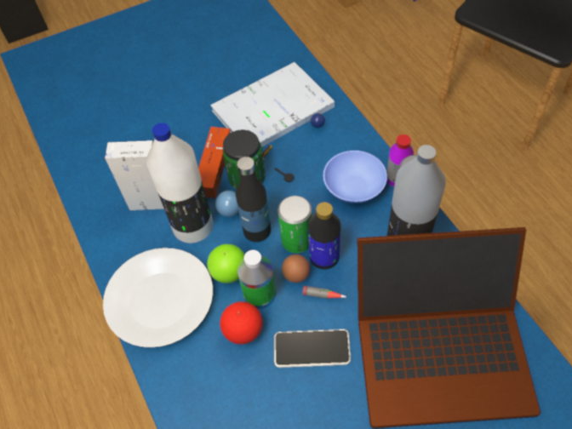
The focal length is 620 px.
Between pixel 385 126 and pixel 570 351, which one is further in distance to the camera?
pixel 385 126

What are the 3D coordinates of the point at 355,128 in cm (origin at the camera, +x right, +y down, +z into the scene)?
(16.5, -20.6, 146.7)

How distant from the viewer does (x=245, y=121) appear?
147.0 centimetres

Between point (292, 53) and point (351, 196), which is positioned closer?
point (351, 196)

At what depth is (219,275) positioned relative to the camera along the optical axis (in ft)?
3.972

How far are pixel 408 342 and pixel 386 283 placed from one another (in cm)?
12.2

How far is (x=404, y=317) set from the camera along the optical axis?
1.181 meters

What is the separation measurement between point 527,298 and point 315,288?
3.690 feet

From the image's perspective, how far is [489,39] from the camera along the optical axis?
260.7 cm

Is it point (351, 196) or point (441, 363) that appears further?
point (351, 196)

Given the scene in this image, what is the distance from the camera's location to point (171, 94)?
155.9 centimetres

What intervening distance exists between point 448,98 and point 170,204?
1.697m

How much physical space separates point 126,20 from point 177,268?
813mm

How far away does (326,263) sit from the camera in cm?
124.1

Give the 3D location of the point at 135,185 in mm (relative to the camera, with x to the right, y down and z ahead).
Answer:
(-311, -59, 1294)

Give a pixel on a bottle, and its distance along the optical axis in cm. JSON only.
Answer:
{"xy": [417, 195], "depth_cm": 106.2}

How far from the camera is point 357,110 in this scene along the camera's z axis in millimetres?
1498

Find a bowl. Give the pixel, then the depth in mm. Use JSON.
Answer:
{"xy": [355, 176], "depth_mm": 1383}

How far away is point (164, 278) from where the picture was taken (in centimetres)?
126.7
